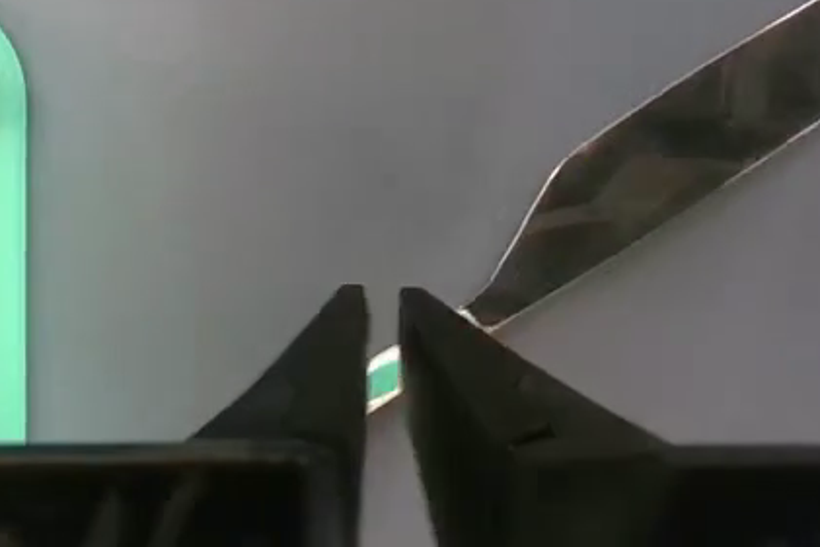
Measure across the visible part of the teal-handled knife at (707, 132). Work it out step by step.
Physical span ~ 1.8 cm
Opposite edges: (675, 82), (735, 177)
Apparent span = sqrt((735 - 675)**2 + (177 - 82)**2) = 112 px
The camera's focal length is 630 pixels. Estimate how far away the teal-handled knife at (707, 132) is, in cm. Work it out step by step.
Distance from the camera = focal length * physical span / apparent span = 630 * 1.8 / 112 = 10.1 cm
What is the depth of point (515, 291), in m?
0.114
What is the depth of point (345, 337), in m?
0.083
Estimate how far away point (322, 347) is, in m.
0.080
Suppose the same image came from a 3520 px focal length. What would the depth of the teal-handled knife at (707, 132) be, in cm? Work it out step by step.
Distance from the camera = focal length * physical span / apparent span = 3520 * 1.8 / 112 = 56.6 cm
